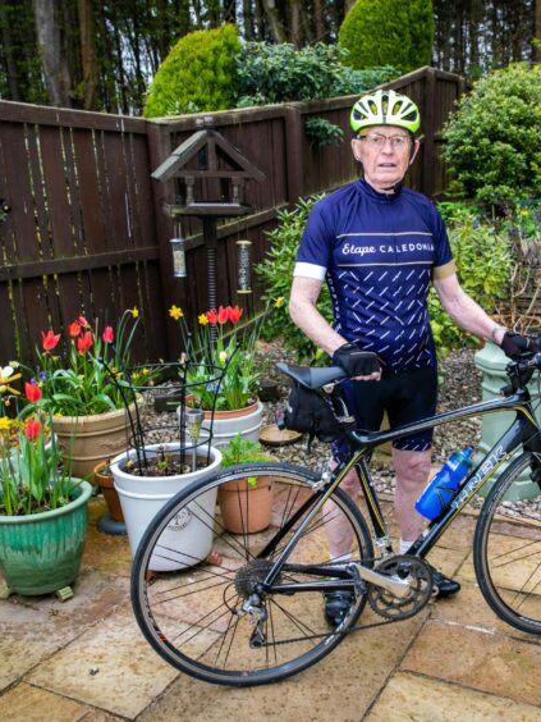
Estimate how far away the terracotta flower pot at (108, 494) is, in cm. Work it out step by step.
Endpoints: (101, 460), (116, 522)
True span ≈ 29.3 cm
Span in the image = √((116 - 101)² + (522 - 460)²) = 64 px
Focal length ≈ 730 px
Depth = focal length · true span / span in the image = 730 · 29.3 / 64 = 334.2 cm
